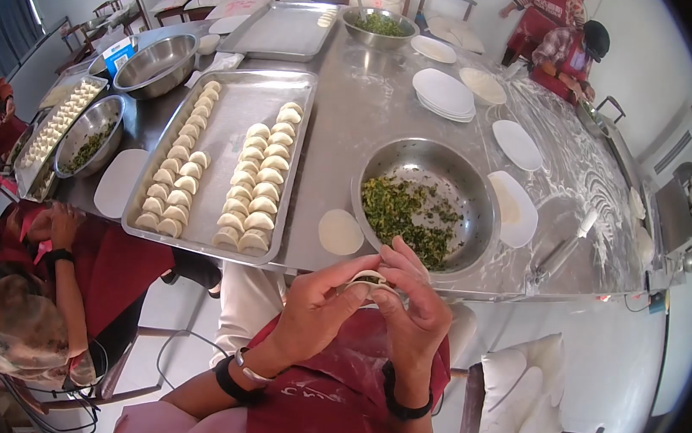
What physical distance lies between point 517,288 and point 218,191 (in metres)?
0.68

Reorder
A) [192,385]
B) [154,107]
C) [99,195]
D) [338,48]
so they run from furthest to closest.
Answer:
[338,48]
[154,107]
[99,195]
[192,385]

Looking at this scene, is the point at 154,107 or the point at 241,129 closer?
the point at 241,129

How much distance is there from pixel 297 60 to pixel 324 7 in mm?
541

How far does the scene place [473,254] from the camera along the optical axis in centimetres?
42.6

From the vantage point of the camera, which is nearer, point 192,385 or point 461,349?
point 192,385

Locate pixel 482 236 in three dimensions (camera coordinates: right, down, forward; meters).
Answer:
(0.263, 0.039, 0.453)

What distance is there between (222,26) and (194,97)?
43.9 cm

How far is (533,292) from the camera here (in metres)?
0.47

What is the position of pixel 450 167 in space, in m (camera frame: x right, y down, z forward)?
(0.223, -0.102, 0.518)

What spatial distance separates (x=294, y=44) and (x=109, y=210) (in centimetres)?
76.5

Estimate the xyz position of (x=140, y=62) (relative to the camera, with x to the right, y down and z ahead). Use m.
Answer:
(-0.663, -0.511, 0.542)

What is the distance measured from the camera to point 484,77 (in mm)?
735

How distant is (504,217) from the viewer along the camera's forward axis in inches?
20.97

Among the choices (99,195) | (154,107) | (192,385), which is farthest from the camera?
(154,107)

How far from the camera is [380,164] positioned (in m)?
0.49

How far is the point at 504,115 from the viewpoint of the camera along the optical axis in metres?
0.73

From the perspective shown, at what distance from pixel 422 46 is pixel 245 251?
96.3 cm

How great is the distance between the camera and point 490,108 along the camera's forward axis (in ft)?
2.42

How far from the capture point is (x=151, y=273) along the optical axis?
551 mm

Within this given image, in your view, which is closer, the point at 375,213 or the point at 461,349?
the point at 375,213

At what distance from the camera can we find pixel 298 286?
0.785 ft

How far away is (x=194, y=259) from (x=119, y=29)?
1.33 meters
